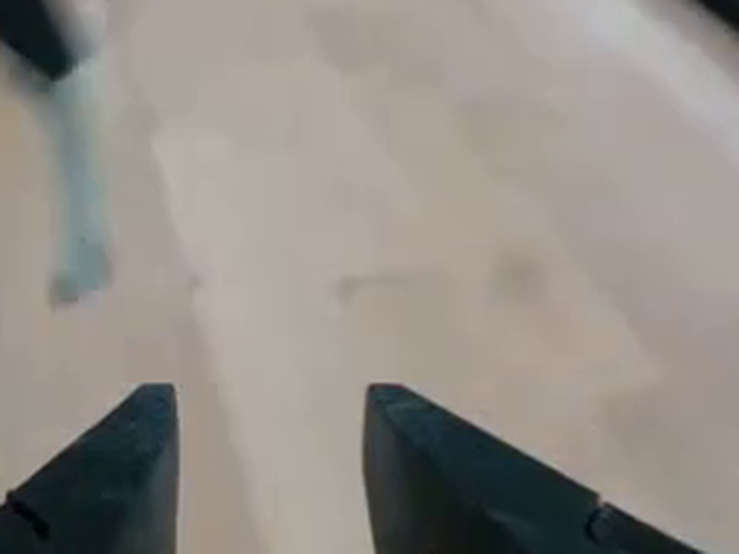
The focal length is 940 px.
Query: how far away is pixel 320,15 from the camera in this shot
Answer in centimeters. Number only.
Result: 46.9
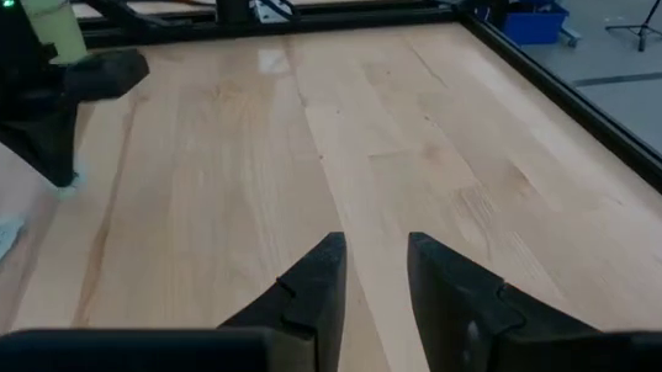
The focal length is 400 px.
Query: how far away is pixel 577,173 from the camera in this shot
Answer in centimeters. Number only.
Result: 38.4
